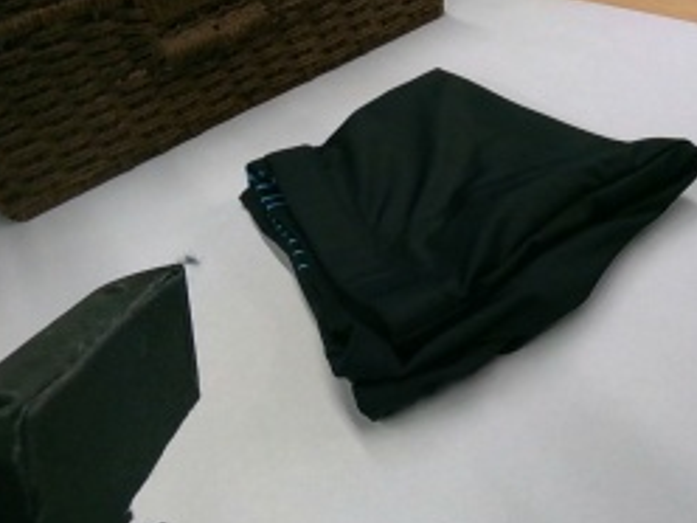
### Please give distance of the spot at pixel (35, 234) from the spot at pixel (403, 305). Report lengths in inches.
11.5

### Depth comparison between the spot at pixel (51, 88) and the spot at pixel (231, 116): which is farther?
spot at pixel (231, 116)

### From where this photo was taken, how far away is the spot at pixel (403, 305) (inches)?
8.8

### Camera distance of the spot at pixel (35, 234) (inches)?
16.3

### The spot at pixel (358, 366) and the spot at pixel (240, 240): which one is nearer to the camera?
spot at pixel (358, 366)

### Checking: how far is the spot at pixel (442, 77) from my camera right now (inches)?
14.9

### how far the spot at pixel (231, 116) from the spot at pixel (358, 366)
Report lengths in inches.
11.4

